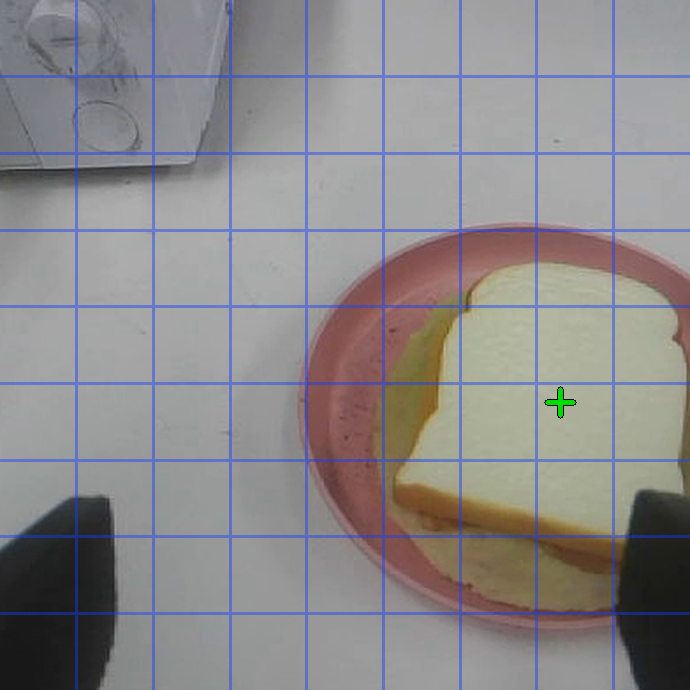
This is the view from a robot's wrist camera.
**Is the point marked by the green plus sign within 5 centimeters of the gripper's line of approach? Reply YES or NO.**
NO

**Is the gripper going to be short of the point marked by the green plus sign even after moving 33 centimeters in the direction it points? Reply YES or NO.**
NO

